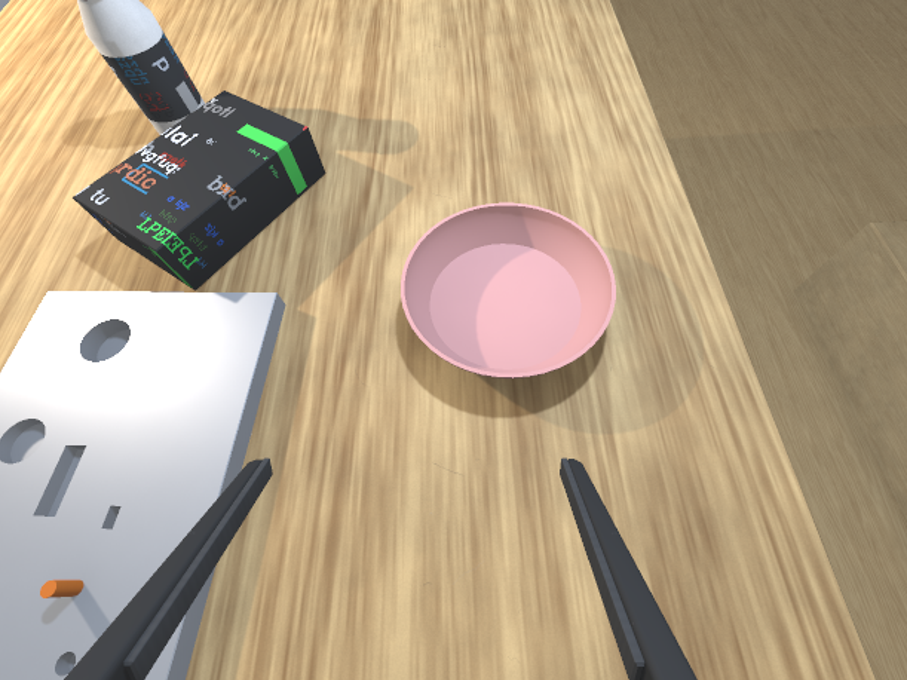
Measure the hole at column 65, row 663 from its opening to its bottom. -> 0.7 cm
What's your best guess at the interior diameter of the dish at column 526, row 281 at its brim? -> 11.7 cm
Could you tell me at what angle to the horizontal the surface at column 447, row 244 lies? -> 57°
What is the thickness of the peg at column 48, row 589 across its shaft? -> 0.7 cm
